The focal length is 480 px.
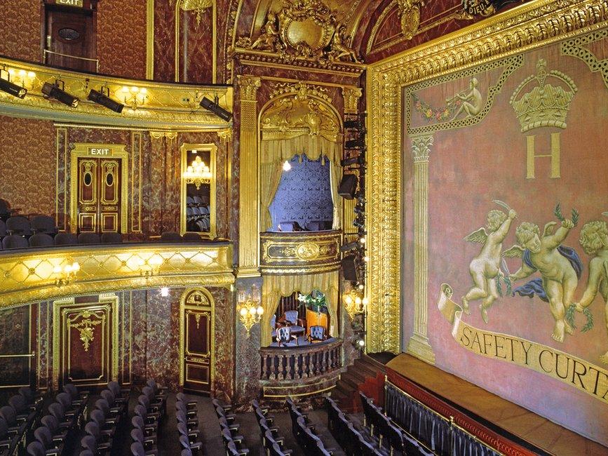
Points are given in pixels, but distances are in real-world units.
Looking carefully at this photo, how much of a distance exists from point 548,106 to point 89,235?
949 cm

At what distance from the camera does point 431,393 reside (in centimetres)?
887

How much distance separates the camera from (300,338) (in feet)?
39.3

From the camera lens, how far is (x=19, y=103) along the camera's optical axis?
8.79 metres

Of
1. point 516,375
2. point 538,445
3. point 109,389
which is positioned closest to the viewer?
point 538,445

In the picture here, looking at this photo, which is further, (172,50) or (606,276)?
(172,50)

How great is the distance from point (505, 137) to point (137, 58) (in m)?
8.45

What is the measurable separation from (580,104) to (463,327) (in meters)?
4.38

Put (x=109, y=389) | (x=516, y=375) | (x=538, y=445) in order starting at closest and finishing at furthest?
(x=538, y=445) < (x=516, y=375) < (x=109, y=389)

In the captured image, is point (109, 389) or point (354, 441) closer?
point (354, 441)

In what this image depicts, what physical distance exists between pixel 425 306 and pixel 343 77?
5528mm

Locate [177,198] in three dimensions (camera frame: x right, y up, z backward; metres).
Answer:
(-3.05, 0.72, -11.59)

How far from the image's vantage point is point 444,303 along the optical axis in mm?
9826

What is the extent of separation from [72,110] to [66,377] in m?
6.09

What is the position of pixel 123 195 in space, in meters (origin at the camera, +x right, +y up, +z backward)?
(-4.30, 0.78, -11.41)

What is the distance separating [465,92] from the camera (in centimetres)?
942

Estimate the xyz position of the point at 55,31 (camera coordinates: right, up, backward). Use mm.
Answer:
(-5837, 4596, -11182)

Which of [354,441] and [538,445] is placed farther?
[354,441]

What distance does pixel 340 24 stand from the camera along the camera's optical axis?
36.4ft

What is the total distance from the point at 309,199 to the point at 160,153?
13.5 ft

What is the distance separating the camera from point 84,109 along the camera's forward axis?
975cm

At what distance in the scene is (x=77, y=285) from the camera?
9319mm

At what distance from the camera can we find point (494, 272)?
878cm
